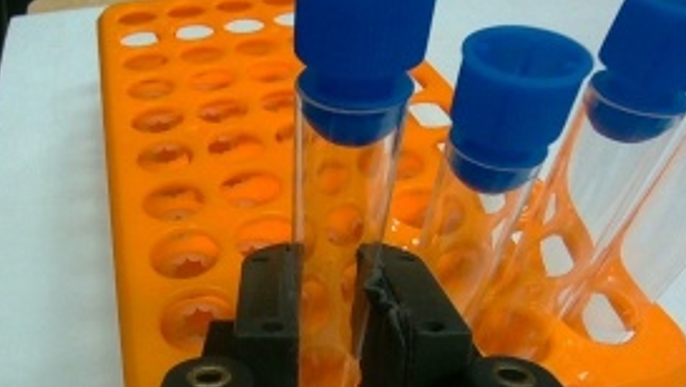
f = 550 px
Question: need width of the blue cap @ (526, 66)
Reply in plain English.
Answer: 1.4 centimeters or so.

